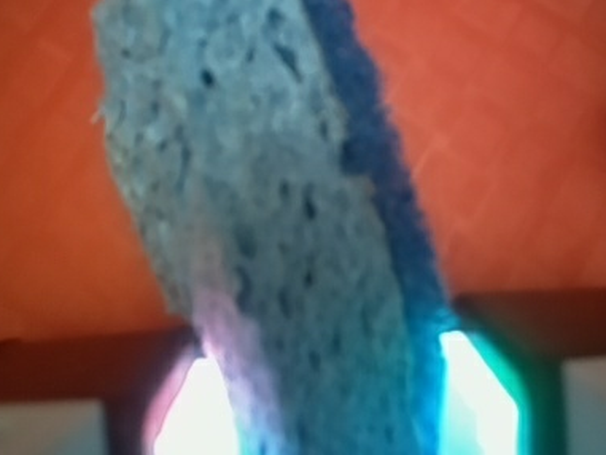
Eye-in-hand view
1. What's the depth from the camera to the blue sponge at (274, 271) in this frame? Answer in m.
0.064 m
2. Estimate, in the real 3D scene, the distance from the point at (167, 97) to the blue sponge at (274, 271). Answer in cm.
2.5 cm
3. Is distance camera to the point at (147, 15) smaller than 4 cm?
no
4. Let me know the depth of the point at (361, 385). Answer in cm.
6.5 cm
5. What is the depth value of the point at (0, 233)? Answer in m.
0.075 m
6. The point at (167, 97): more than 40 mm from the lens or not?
yes
